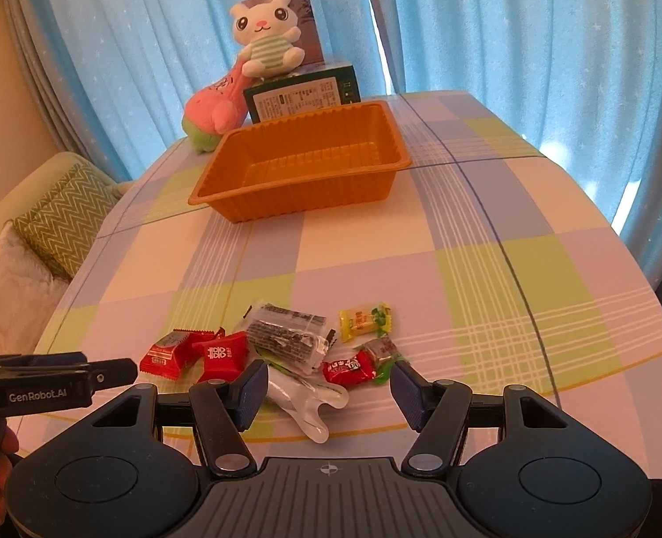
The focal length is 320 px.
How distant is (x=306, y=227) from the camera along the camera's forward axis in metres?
0.394

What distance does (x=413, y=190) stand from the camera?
409 mm

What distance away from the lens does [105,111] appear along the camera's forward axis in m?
1.040

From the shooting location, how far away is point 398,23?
0.629 metres

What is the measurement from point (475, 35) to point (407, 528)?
910 mm

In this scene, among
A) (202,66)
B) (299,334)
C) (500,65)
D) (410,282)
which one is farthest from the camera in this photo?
(202,66)

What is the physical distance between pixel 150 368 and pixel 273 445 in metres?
0.128

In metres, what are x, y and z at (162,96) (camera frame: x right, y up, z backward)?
(-0.591, 0.621, -0.949)

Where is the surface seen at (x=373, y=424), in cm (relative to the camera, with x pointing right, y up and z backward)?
(3.1, -11.1, -21.6)

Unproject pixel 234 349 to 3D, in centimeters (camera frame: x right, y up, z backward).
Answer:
(-7.6, -6.3, -24.8)

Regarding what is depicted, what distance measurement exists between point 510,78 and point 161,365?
93.8 centimetres

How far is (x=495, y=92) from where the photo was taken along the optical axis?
0.711 meters

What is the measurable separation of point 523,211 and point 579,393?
0.227 meters

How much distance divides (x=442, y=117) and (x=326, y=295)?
468 millimetres

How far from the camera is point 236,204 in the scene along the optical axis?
1.292 ft

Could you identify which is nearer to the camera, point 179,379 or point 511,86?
point 179,379

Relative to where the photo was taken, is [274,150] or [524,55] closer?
[274,150]

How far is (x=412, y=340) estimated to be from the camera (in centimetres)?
26.1

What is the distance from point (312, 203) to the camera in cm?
40.3

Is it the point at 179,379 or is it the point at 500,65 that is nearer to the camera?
the point at 179,379

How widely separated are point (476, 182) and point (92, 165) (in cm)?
155.7

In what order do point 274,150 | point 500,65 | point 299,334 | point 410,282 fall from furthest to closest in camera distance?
point 500,65 > point 274,150 > point 410,282 > point 299,334

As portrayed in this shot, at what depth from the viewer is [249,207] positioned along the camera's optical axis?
1.310 feet
